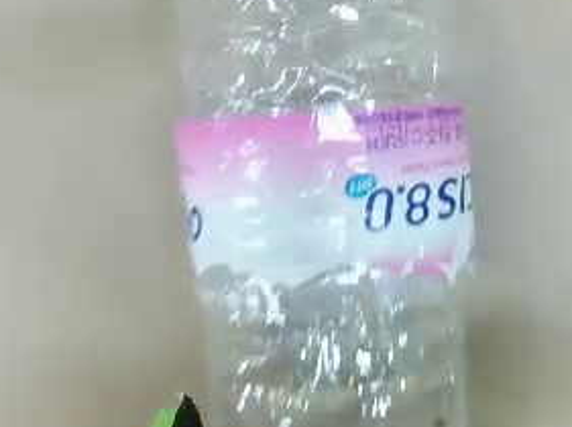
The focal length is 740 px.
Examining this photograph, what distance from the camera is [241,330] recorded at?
0.138 m

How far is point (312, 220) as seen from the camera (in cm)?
12.7

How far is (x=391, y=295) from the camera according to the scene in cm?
13.3

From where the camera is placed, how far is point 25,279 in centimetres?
18.0

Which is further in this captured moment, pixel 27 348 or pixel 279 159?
pixel 27 348

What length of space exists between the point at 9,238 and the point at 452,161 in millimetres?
112

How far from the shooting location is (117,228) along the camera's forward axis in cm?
17.7

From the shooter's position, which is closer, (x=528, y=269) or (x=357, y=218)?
(x=357, y=218)

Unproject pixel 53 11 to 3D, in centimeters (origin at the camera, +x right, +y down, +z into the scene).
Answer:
(-5.8, -4.9, 17.1)

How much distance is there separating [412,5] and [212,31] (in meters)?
0.037

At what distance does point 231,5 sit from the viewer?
0.129m

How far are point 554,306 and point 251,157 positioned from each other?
0.310 feet

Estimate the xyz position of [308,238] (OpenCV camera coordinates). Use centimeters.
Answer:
(0.4, 0.4, 12.8)

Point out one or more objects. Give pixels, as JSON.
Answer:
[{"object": "clear plastic bottle", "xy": [326, 232]}]

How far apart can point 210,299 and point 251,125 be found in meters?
0.035

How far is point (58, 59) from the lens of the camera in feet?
0.567

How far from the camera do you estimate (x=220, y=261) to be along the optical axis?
134 mm

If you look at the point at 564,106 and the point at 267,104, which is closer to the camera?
the point at 267,104
